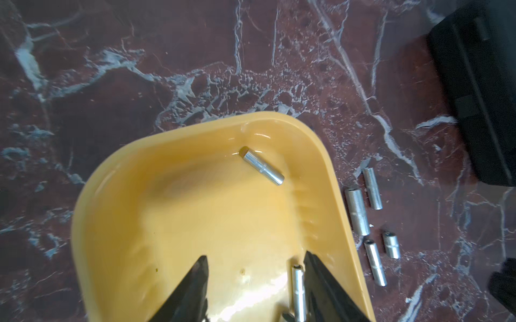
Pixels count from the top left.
[request] Someone behind the camera has a finger on the short socket @ (391,244). Should I tell them to slide it left or right to reach the thin socket @ (266,169)?
[reply] left
[request] If the short socket @ (391,244) and the thin socket @ (266,169) traded places, would the thin socket @ (266,169) end up to the right or left of the short socket @ (391,244)?
[reply] right
